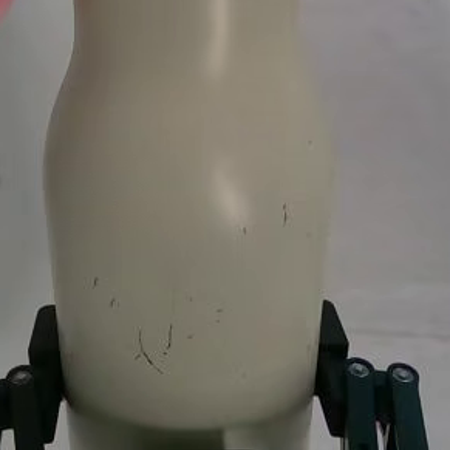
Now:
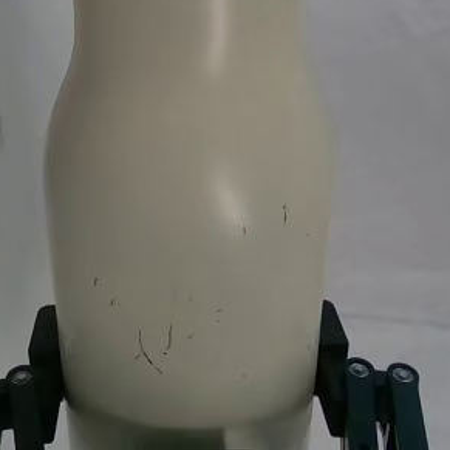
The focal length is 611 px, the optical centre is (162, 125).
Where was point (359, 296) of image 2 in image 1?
[360, 310]
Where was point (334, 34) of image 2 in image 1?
[325, 53]
